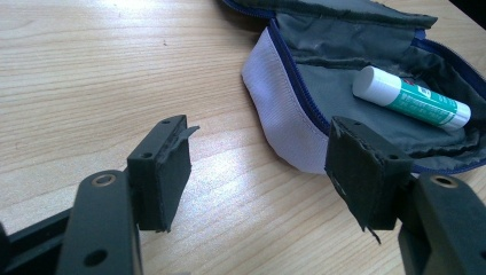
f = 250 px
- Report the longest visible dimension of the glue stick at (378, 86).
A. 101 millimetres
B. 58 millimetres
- A. 101 millimetres
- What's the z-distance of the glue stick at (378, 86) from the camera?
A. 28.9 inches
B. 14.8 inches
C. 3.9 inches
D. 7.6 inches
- D. 7.6 inches
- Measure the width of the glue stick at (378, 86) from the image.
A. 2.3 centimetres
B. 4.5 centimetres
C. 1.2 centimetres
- A. 2.3 centimetres
